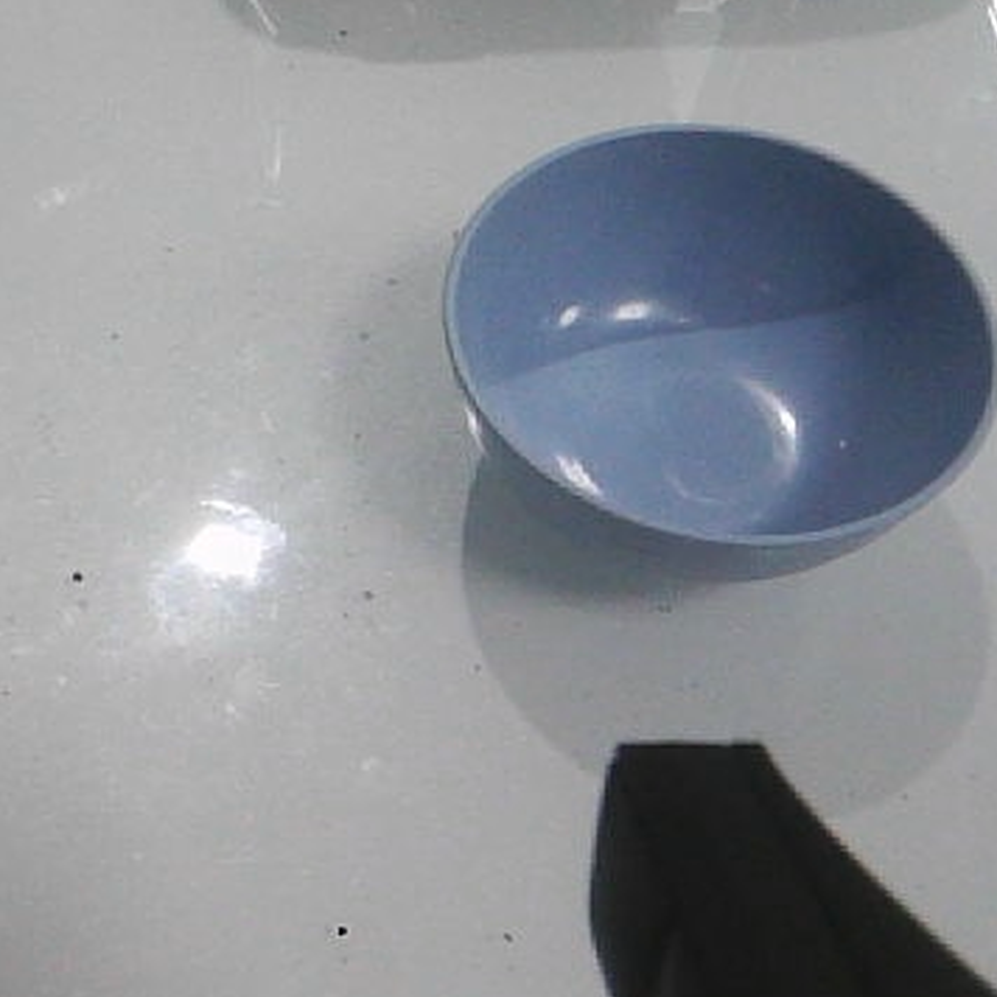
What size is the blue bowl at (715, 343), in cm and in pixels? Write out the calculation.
Real size: about 13.0 cm
Edges: (465, 229), (966, 459)
Size in the image = sqrt((966 - 465)^2 + (459 - 229)^2) = 551 px
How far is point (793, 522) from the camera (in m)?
0.363
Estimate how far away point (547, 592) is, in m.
0.361
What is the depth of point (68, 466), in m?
0.383
